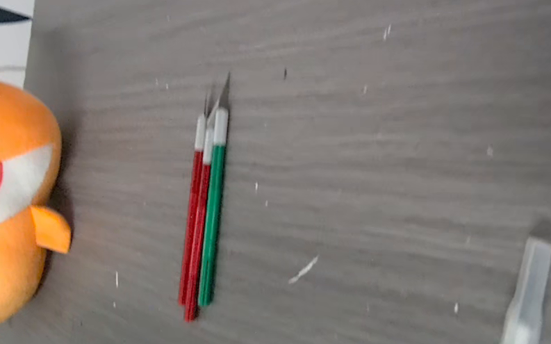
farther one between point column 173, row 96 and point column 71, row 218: point column 71, row 218
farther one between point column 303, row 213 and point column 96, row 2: point column 96, row 2
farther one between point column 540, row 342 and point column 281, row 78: point column 281, row 78
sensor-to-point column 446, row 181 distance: 20.4 cm
